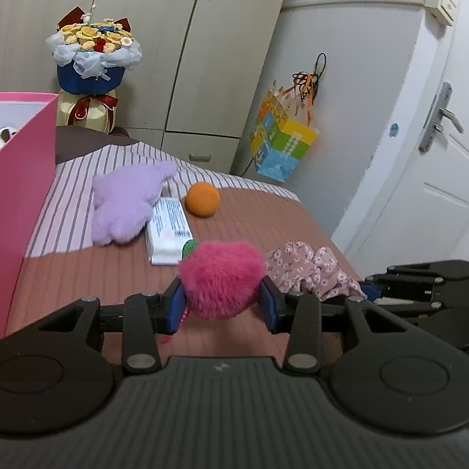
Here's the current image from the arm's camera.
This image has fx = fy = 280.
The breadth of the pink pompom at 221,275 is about 0.04 meters.
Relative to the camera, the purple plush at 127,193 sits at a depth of 0.25 meters.
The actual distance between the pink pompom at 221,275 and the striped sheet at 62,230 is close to 0.19 meters.
